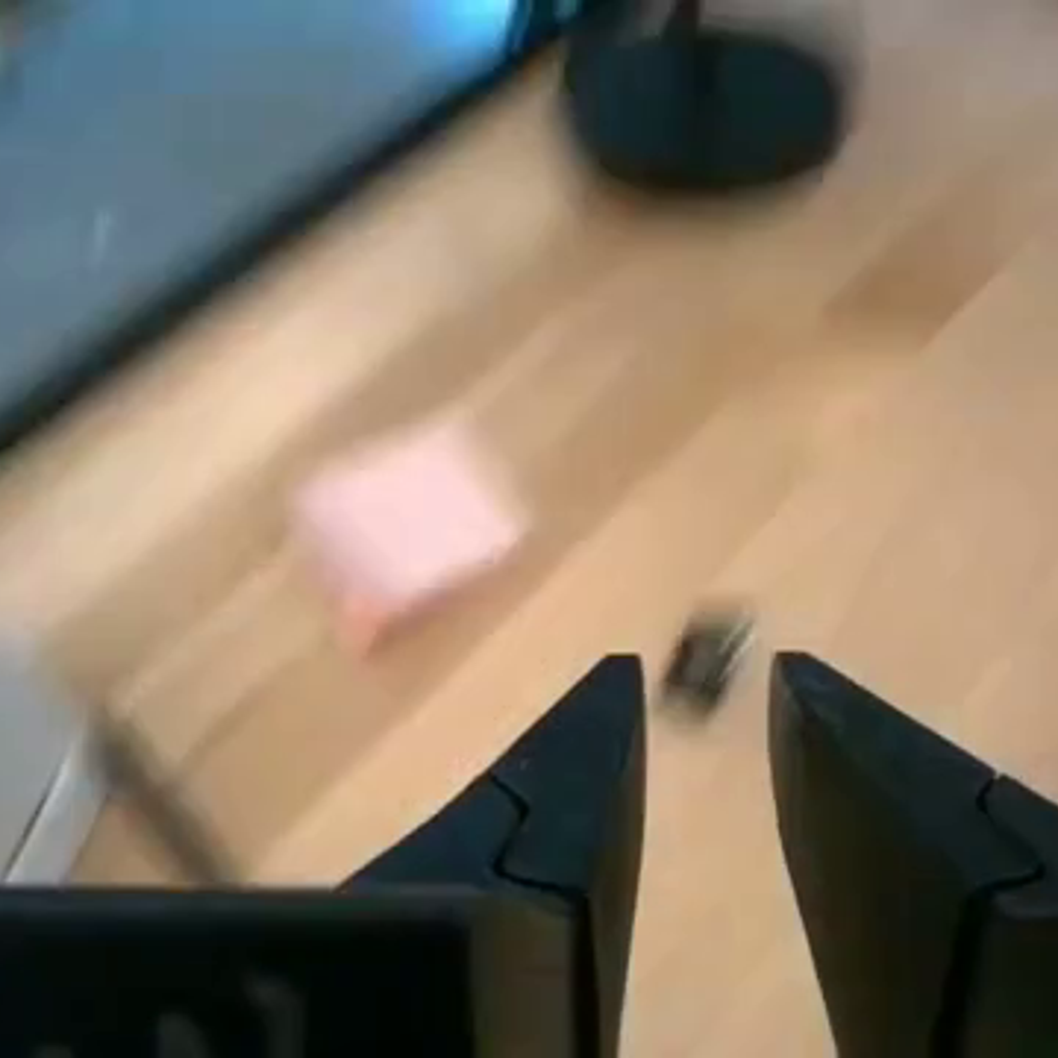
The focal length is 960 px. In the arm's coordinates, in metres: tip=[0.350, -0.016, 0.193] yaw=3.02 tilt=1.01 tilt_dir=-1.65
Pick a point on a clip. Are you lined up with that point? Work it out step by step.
Clip: at (709, 653)
Going straight down, the gripper lands at: (683, 1042)
Offset right in the image ≈ 0.016 m
Offset up in the image ≈ 0.120 m
Image right, in the arm's axes = (cos(yaw), sin(yaw)) = (cos(3.02), sin(3.02)) = (-0.993, 0.121)
Image up, in the arm's axes = (-sin(yaw), cos(yaw)) = (-0.121, -0.993)
Move = offset right × image right + offset up × image up = 0.016 × (-0.993, 0.121) + 0.120 × (-0.121, -0.993) = (-0.030, -0.117) m
Target = tip + move = (0.350, -0.016) + (-0.030, -0.117) = (0.320, -0.133) m
Length of the move = √((-0.030)² + (-0.117)²) = 0.121 m
Lined up (within 0.02 m)? 0.121 ≥ 0.02, so no
